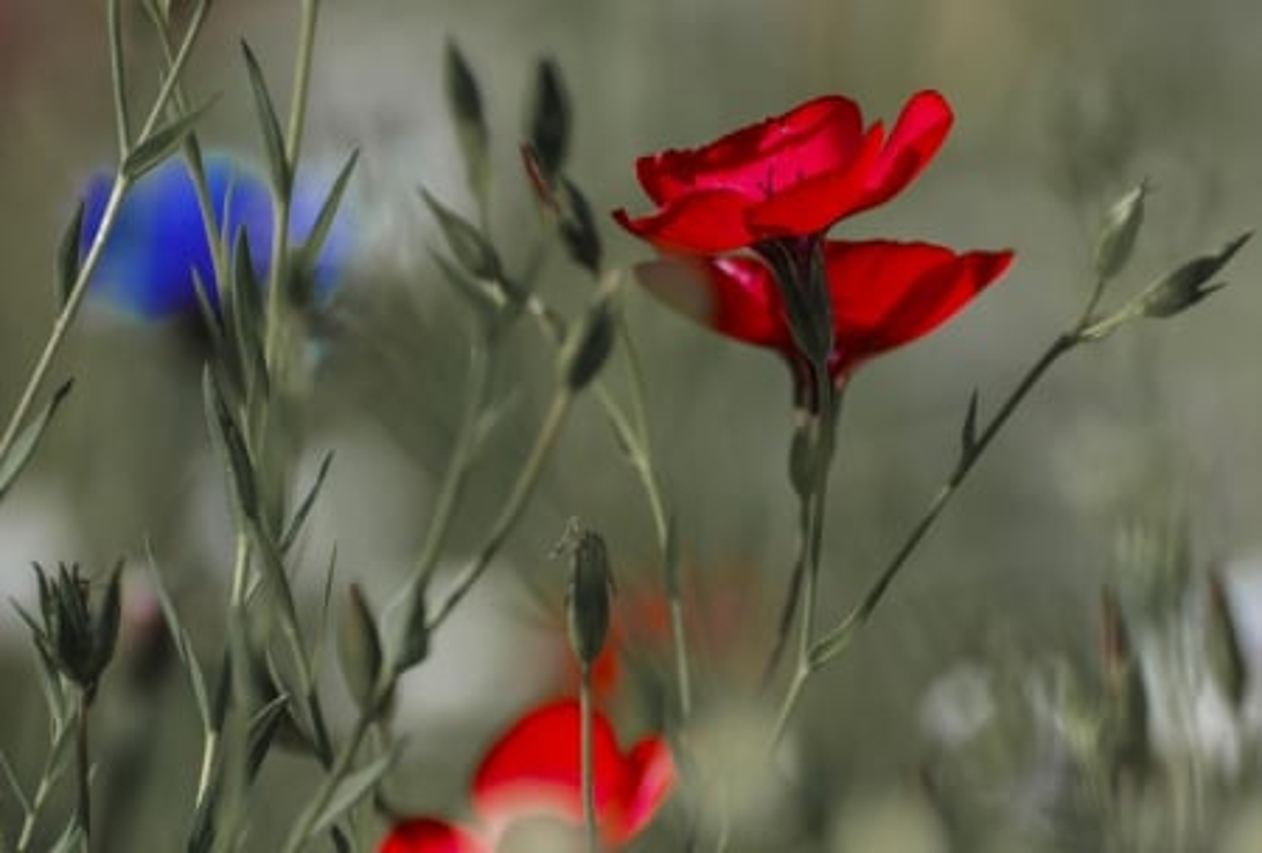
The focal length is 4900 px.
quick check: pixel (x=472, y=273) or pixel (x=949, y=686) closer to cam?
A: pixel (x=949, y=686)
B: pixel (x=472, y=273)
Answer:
B
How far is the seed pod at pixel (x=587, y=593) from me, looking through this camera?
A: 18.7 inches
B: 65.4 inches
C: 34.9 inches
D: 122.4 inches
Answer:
A
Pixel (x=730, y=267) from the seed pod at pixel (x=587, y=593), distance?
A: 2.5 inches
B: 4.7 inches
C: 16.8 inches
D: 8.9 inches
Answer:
A
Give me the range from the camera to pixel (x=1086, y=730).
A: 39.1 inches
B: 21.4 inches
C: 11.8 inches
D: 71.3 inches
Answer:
B
